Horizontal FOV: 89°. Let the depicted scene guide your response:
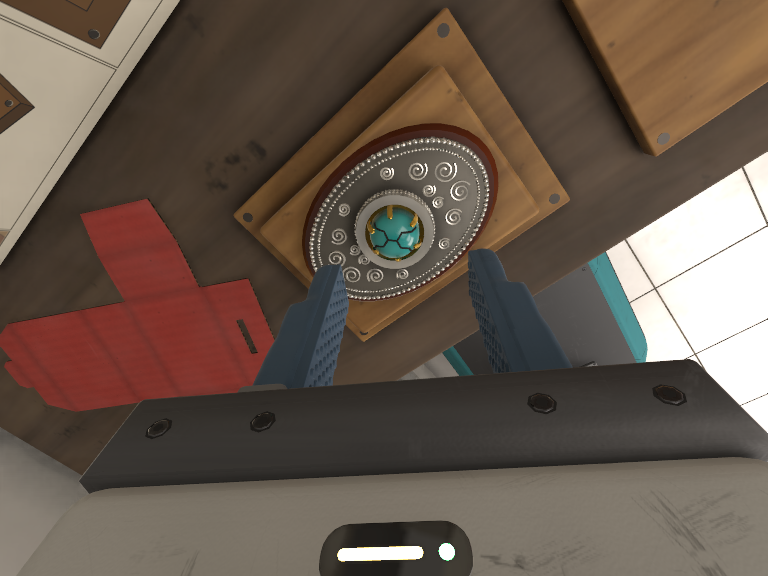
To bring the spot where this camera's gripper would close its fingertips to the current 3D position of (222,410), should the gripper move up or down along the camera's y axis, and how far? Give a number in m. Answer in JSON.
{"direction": "down", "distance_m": 0.028}

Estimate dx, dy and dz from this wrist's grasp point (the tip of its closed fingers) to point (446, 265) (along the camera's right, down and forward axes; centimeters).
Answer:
(2.4, -0.8, 4.4)

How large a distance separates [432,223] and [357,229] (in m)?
0.037

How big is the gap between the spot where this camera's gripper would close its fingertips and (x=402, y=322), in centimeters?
12.1

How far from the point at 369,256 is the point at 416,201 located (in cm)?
3.6

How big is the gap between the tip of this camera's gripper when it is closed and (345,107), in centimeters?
10.5

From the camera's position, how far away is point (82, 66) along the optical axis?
193 mm

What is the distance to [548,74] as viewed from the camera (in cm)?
20.5

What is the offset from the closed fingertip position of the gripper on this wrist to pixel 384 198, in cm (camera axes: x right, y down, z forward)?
(-0.9, -3.8, 2.0)

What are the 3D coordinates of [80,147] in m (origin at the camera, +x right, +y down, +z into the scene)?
(-0.182, -0.084, 0.234)

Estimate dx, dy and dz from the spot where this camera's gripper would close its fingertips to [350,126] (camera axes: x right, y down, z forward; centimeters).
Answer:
(-2.7, -8.3, 4.7)

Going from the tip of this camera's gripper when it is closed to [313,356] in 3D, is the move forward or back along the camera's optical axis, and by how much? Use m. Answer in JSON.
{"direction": "back", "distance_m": 0.053}

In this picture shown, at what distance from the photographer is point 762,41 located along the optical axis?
7.24 inches

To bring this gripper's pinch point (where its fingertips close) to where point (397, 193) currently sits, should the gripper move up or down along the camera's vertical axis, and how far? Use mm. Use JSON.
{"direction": "up", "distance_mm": 40}

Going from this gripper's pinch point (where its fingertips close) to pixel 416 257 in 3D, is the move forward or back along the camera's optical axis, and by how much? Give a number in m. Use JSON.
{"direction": "forward", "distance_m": 0.033}

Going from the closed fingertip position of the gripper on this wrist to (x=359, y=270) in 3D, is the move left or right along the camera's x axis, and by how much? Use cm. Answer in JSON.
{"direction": "left", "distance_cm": 2.3}

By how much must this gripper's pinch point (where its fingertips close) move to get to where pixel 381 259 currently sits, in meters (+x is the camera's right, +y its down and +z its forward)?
(-0.010, -0.010, 0.035)

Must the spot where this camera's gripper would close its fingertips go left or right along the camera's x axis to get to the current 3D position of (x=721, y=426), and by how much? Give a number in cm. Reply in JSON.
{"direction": "right", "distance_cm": 4.2}

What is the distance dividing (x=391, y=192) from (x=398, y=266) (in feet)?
0.123

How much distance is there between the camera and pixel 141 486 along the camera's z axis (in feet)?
0.218
